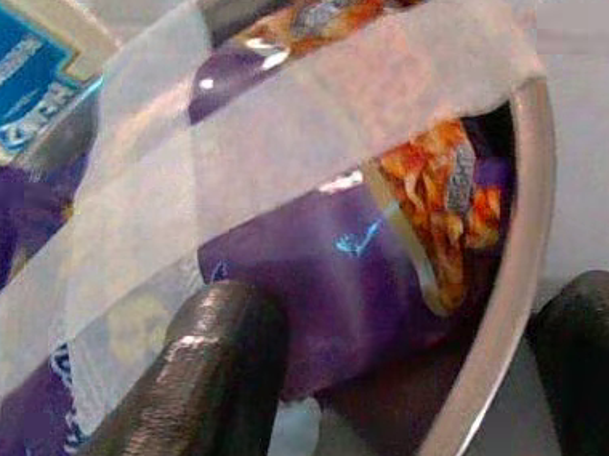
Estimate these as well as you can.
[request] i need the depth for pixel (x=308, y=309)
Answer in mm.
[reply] Roughly 100 mm
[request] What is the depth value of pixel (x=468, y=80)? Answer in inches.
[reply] Roughly 4.1 in
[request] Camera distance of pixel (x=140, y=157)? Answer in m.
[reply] Roughly 0.134 m
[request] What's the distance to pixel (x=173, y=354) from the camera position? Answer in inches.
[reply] Roughly 3.2 in
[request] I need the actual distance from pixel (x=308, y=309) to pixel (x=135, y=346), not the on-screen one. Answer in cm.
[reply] Roughly 3.3 cm
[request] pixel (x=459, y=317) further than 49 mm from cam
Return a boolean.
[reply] True
